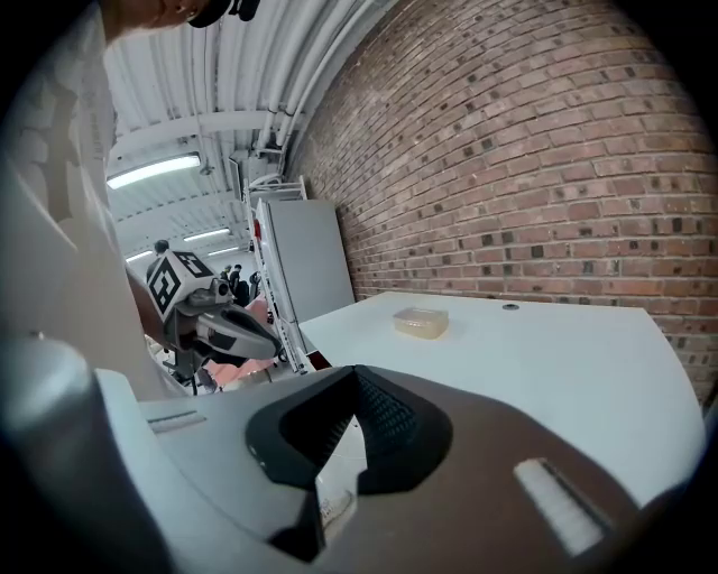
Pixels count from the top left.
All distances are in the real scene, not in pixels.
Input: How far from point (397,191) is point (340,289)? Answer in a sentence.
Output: Going straight from point (340,289) to point (397,191) covers 0.8 m.
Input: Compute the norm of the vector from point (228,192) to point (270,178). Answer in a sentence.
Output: From point (228,192) to point (270,178) it is 2.0 m.
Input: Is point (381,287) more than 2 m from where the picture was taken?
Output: Nope
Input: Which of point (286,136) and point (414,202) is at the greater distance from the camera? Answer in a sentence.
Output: Comparing point (286,136) with point (414,202), the object at greater depth is point (286,136).
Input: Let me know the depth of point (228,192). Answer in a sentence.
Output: Point (228,192) lies at roughly 2.5 m from the camera.
